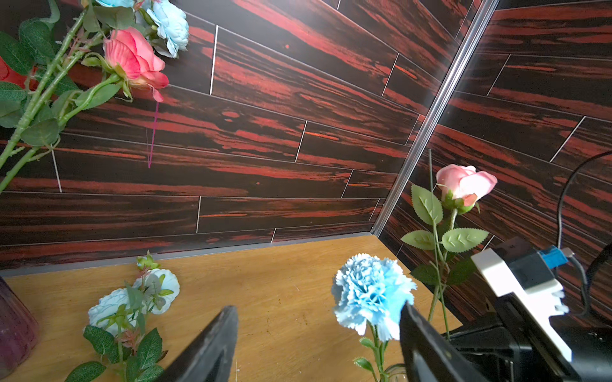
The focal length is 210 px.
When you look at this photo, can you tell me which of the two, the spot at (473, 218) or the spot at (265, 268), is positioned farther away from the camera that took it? spot at (473, 218)
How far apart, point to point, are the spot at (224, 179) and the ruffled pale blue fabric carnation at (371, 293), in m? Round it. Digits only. 0.45
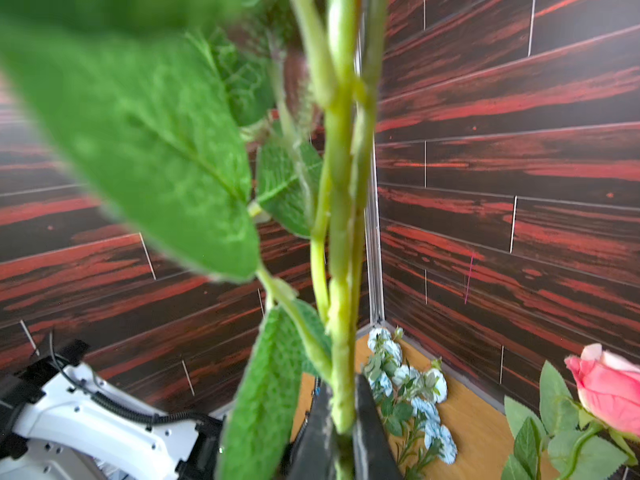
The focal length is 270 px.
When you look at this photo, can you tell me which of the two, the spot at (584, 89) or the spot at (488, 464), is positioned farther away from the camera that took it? spot at (488, 464)
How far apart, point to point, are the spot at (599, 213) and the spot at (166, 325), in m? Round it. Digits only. 0.93
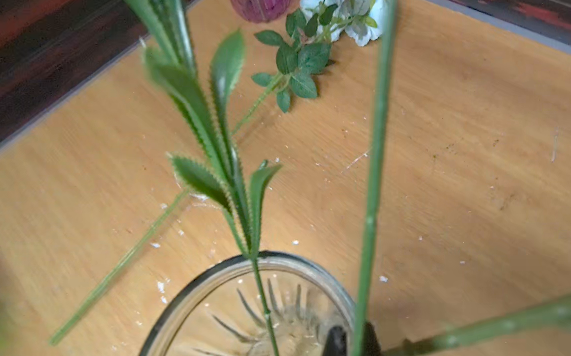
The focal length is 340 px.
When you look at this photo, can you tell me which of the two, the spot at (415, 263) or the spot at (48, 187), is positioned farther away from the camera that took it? spot at (48, 187)
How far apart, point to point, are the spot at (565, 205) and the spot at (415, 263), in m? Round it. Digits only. 0.17
